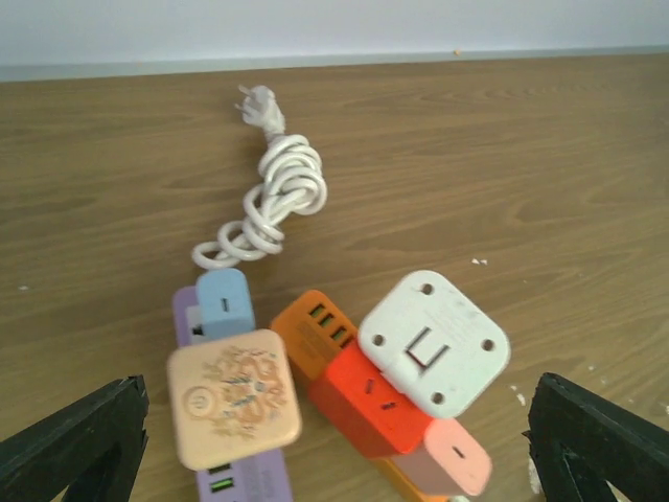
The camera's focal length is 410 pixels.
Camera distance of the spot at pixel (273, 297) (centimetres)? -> Somewhere near 31.7cm.
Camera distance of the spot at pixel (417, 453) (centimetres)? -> Somewhere near 22.9cm.
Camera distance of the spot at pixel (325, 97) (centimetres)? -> Somewhere near 42.8cm.
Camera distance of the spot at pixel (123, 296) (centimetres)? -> Somewhere near 28.9cm.
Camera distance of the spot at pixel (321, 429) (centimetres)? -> Somewhere near 28.3cm.
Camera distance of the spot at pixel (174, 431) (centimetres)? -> Somewhere near 26.0cm.
